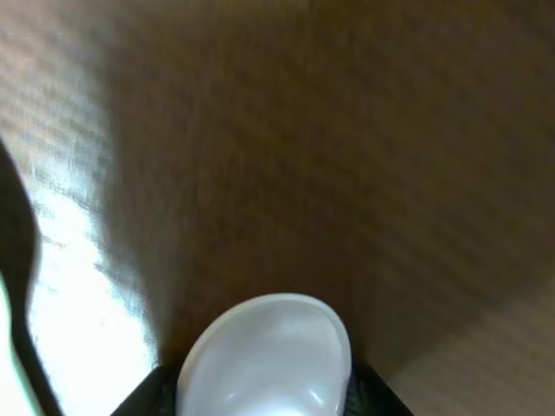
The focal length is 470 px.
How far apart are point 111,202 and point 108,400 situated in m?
0.045

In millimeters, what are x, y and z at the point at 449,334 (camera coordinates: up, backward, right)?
(-25, -92, 33)

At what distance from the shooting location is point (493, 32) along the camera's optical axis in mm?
71

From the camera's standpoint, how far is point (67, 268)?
0.083m

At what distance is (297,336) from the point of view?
0.087 metres

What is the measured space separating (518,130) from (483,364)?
0.048 m

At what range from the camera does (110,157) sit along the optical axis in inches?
2.97

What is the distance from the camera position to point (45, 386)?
3.63 inches

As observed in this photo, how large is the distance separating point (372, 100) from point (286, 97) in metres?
0.013

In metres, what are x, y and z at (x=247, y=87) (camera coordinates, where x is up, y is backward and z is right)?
(0.018, -0.072, -0.005)

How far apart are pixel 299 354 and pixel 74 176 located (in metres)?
0.051

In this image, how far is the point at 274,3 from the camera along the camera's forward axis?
68mm

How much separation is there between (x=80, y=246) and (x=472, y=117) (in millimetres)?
69

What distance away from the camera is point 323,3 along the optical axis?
68 millimetres

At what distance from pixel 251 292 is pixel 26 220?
42 millimetres

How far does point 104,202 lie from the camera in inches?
3.08

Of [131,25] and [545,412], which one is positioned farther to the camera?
[545,412]

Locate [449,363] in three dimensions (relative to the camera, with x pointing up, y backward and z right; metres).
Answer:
(-0.031, -0.094, 0.034)

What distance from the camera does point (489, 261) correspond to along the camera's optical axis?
86 mm

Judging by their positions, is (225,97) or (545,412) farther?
(545,412)

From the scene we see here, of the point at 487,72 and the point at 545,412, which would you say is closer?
the point at 487,72
